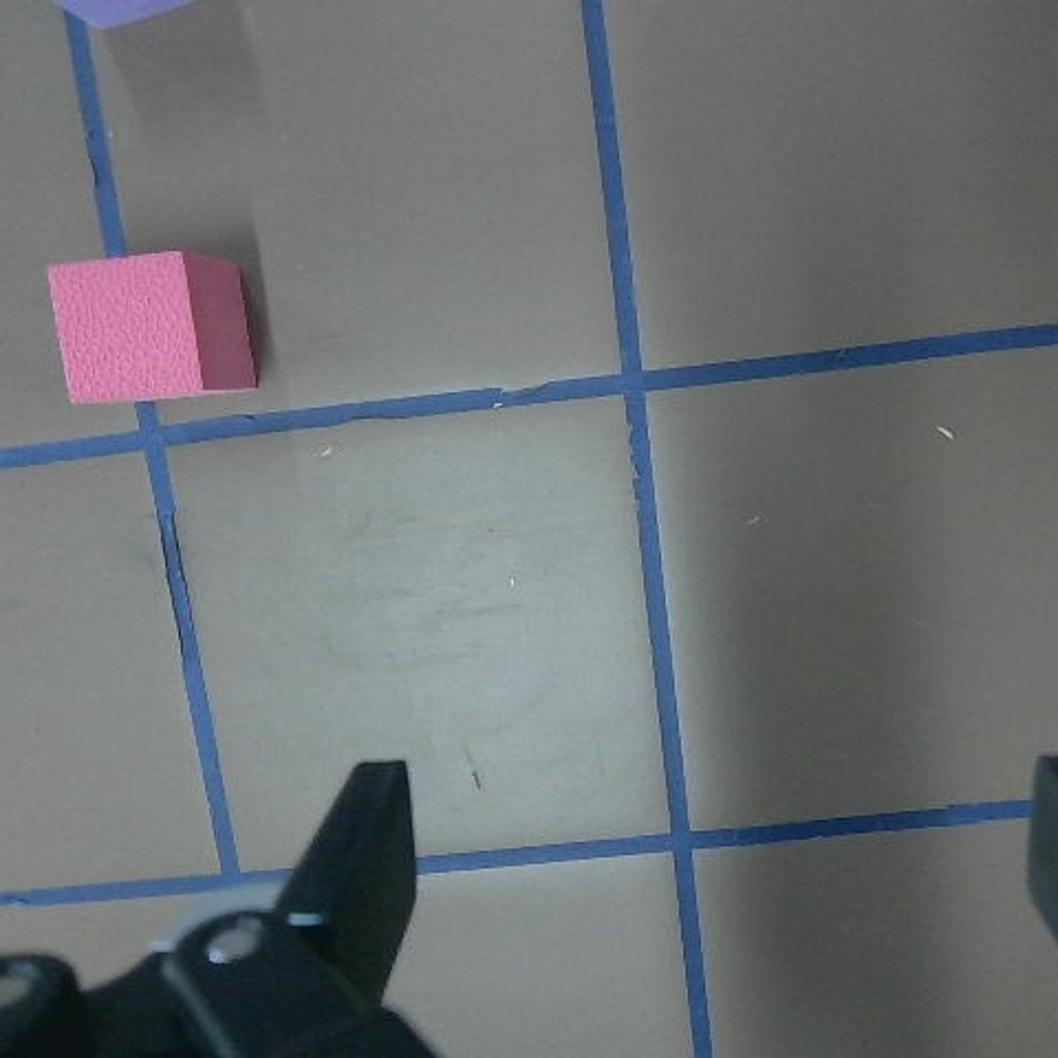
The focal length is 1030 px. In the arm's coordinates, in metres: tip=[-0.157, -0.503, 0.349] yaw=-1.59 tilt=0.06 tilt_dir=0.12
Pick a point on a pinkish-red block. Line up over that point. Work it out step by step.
Pinkish-red block: pixel (150, 325)
Going straight down, the gripper lands at: (693, 498)
Error right in the picture: about -0.234 m
Error up in the picture: about 0.087 m
Picture right, in the arm's axes = (cos(yaw), sin(yaw)) = (cos(-1.59), sin(-1.59)) = (-0.019, -1.000)
Picture up, in the arm's axes = (-sin(yaw), cos(yaw)) = (1.000, -0.019)
Move = error right * picture right + error up * picture up = -0.234 * (-0.019, -1.000) + 0.087 * (1.000, -0.019) = (0.091, 0.232) m
Target = tip + move = (-0.157, -0.503) + (0.091, 0.232) = (-0.066, -0.271) m
Distance to move = sqrt(0.091^2 + 0.232^2) = 0.249 m
Lined up before moving (within 0.02 m)? 0.249 >= 0.02, so no
